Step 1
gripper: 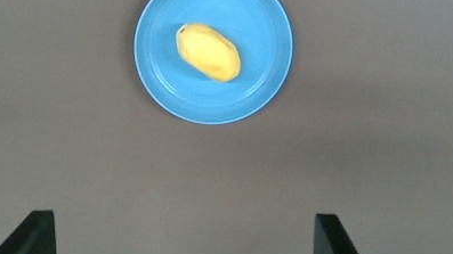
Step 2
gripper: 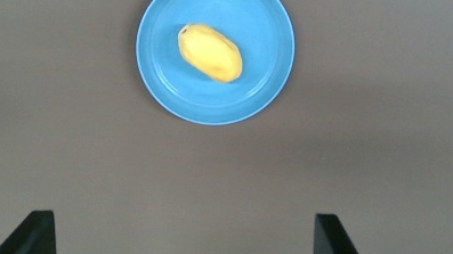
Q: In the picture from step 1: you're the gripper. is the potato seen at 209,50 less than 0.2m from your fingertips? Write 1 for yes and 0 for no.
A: 0
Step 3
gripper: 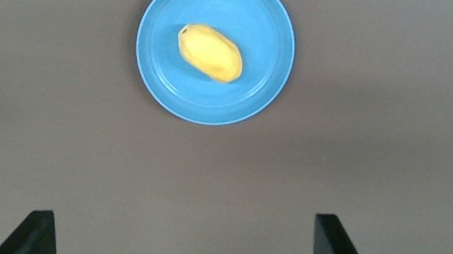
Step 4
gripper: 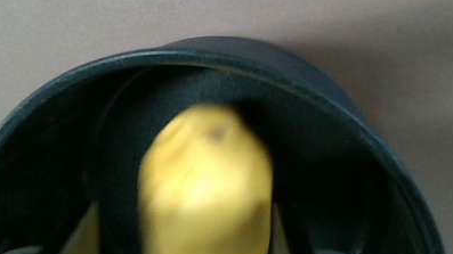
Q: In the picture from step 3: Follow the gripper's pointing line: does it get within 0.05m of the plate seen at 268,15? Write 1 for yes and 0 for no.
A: 0
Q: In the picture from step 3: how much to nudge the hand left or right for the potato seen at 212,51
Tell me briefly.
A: Estimate: 0.009m right.
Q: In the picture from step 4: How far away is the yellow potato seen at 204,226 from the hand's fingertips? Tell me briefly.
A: Around 0.011m to the yellow potato seen at 204,226.
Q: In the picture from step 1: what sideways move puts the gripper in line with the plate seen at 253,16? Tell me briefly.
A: Just about 0.061m right.
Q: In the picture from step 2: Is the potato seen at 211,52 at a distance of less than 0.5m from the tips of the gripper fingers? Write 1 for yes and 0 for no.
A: 1
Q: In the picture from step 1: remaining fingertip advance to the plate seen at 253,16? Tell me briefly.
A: Close to 0.408m.
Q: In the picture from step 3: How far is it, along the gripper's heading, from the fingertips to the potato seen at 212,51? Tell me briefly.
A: Roughly 0.358m.
